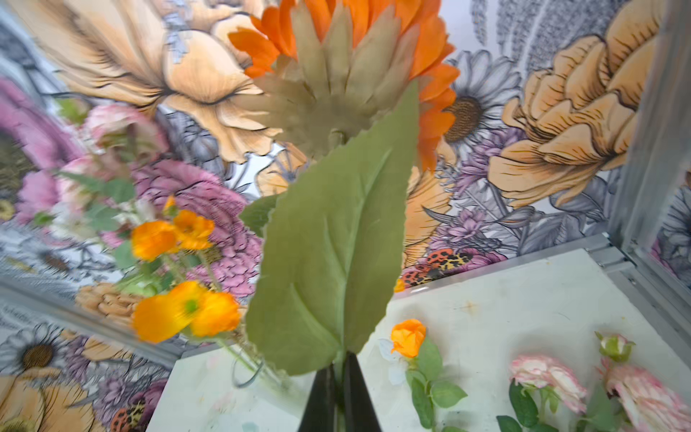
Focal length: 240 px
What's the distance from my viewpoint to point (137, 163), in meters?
The z-distance from the camera to point (137, 163) is 0.303 meters.
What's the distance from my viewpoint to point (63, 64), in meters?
The z-distance from the camera to point (63, 64) is 0.287 meters.
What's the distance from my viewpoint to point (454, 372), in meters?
The z-distance from the camera to point (454, 372) is 0.402 meters.
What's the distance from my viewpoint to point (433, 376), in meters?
The z-distance from the camera to point (433, 376) is 0.389 meters.
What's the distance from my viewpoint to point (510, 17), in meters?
The z-distance from the camera to point (510, 17) is 0.248 meters.
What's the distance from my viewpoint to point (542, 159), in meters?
The z-distance from the camera to point (542, 159) is 0.349 meters.
